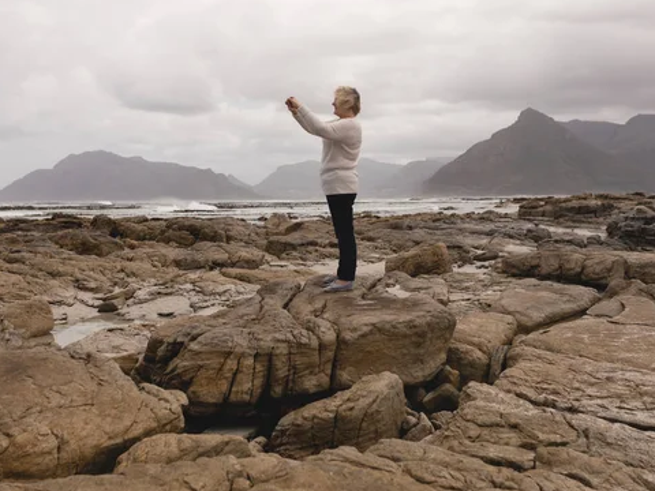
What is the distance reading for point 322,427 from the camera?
167 inches

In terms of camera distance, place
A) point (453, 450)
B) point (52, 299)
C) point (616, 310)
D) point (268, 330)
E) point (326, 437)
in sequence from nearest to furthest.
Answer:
point (453, 450) → point (326, 437) → point (268, 330) → point (616, 310) → point (52, 299)

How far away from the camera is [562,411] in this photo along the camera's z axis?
419cm

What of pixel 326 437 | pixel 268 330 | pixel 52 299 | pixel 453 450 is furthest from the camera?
pixel 52 299

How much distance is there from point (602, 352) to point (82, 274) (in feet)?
33.7

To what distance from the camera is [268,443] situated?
173 inches

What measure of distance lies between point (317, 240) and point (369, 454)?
15.4 metres

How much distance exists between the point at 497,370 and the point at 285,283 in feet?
10.7

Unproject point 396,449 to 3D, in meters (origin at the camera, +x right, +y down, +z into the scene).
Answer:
(0.46, 1.38, 3.31)

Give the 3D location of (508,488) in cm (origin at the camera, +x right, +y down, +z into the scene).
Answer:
(106, 143, 289)

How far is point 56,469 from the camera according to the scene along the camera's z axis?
10.9 feet

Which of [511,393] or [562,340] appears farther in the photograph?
[562,340]

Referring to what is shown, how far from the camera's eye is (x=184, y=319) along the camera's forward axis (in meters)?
6.70

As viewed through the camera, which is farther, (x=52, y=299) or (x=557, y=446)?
(x=52, y=299)

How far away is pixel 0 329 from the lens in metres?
5.74

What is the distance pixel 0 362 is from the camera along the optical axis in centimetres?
418

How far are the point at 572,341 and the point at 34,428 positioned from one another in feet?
18.1

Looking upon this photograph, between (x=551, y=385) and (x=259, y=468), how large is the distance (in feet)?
10.2

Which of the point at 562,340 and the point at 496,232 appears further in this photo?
the point at 496,232

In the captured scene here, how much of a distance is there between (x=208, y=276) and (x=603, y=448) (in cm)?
922

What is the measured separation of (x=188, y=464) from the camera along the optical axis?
2811 mm

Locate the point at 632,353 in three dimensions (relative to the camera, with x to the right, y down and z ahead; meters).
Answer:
(3.28, 1.17, 5.37)

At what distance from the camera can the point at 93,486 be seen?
8.29 ft
